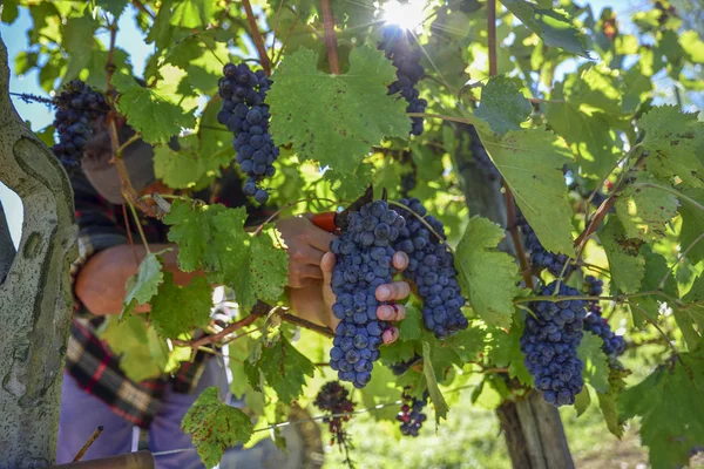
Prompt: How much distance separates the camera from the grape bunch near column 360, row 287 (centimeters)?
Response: 117.0

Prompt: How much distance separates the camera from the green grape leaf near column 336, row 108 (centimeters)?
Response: 110.4

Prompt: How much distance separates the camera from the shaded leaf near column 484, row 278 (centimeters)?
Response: 120.7

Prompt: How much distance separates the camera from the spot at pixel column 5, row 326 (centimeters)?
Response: 104.7

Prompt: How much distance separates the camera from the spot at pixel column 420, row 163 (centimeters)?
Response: 176.4

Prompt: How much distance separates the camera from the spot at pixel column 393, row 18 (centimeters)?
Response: 133.1

